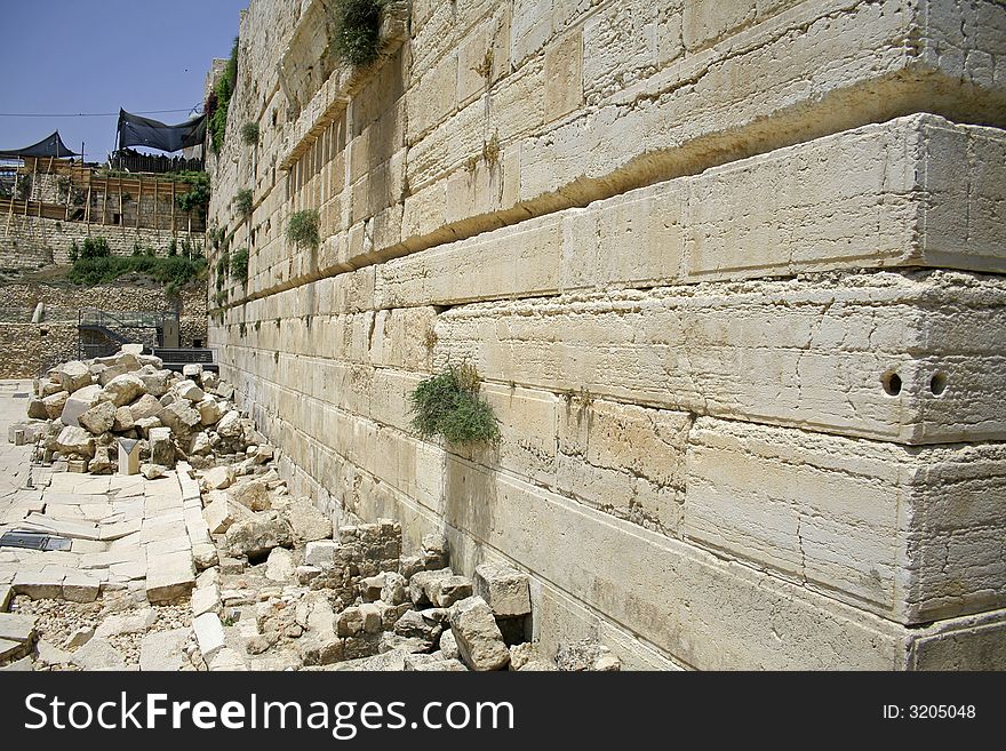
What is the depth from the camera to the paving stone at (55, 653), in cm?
514.1
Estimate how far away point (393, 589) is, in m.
5.035
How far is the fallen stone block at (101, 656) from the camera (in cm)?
508.2
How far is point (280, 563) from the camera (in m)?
6.902
